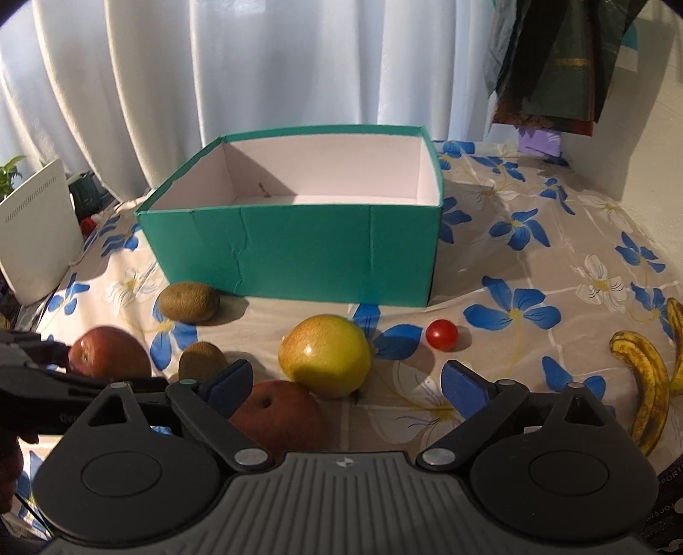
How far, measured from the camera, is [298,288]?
0.293 metres

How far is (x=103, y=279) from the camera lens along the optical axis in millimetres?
355

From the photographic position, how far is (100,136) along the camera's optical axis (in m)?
0.424

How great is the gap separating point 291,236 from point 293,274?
0.142 ft

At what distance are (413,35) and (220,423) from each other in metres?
0.615

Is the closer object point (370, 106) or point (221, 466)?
point (221, 466)

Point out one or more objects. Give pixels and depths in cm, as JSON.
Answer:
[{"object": "red pear", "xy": [278, 416], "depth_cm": 17.3}, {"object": "yellow-green pear", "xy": [325, 354], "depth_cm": 19.9}, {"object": "cherry tomato", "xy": [442, 335], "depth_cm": 24.7}]

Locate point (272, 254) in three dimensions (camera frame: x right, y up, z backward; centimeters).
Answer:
(-6.1, 2.8, -26.5)

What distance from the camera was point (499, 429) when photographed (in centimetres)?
6.4

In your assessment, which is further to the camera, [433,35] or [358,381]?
[433,35]

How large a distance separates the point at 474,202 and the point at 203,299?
372mm

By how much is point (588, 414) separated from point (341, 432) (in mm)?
179

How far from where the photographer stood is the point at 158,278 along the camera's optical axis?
1.135 feet

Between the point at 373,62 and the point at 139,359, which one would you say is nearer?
the point at 139,359

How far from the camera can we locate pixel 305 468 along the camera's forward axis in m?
0.053

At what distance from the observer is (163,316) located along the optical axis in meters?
0.301

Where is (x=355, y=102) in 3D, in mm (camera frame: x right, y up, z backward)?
(20, 348, -527)

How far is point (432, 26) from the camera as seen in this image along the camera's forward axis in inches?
15.93
